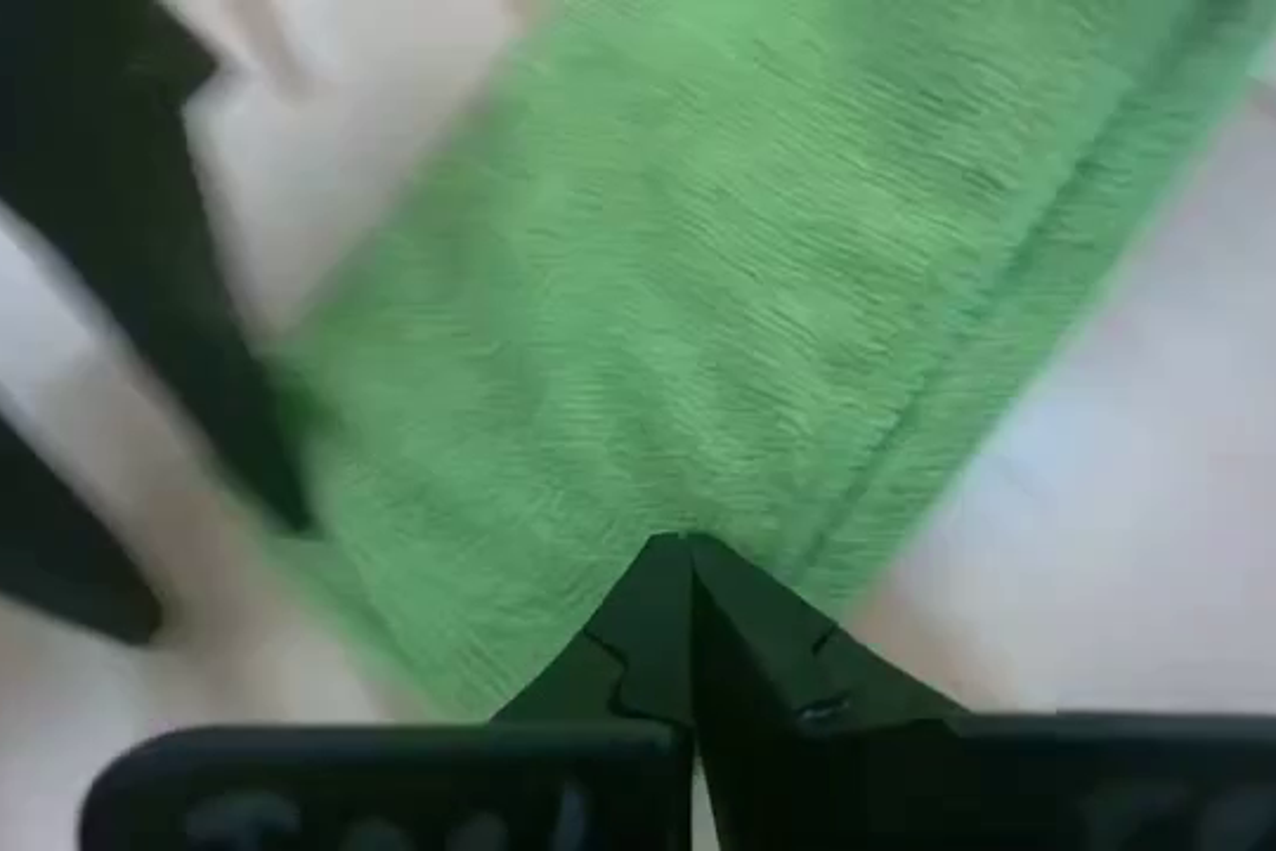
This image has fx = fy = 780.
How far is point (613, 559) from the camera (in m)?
0.115
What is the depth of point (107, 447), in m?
0.160
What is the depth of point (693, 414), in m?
0.116
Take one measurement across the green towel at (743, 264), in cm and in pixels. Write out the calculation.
Actual span ~ 10.4 cm
Edge pixels: (501, 75), (975, 444)
Span in the image = sqrt((975 - 501)**2 + (444 - 75)**2) = 601 px
